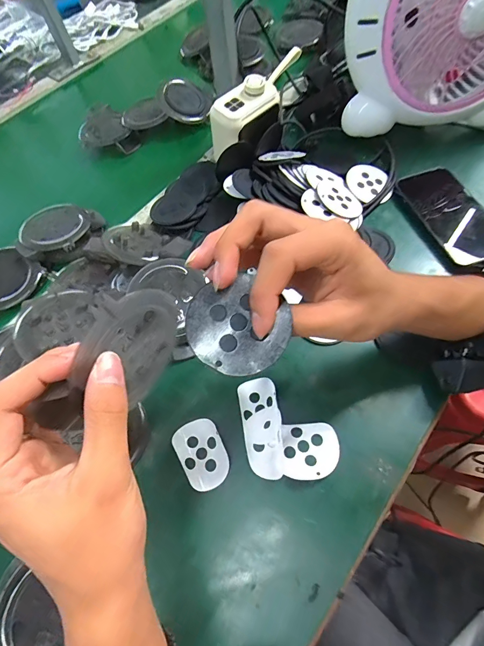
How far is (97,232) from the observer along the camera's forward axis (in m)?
0.461

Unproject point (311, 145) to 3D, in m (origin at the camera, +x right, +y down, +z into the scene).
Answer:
(0.099, -0.254, 0.487)

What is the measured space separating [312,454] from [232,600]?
0.127m

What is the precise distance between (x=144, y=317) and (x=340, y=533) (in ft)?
0.770

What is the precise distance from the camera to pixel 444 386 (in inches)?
11.70

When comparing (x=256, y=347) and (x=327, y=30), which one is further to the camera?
(x=327, y=30)

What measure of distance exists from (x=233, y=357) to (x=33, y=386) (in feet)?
0.340

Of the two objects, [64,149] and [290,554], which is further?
[64,149]

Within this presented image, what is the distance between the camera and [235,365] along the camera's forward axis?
0.652 ft

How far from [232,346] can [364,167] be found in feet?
1.214

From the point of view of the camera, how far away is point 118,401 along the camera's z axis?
0.598ft

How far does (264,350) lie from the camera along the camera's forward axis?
0.200m

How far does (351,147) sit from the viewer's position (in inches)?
19.31

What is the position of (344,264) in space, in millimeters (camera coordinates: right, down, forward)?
(60, -35, 200)

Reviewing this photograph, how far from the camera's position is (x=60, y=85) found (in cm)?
67.5

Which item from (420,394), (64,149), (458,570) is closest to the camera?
(420,394)

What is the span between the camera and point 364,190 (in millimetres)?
443

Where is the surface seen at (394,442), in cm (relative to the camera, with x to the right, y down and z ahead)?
(13.9, 10.8, 30.9)

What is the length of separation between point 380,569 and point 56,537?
390mm

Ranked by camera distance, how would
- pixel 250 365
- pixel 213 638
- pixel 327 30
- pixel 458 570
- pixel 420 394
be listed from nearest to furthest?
pixel 250 365, pixel 213 638, pixel 420 394, pixel 458 570, pixel 327 30

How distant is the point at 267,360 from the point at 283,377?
0.478 ft

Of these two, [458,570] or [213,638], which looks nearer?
[213,638]

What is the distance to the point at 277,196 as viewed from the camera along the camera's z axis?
40.8cm
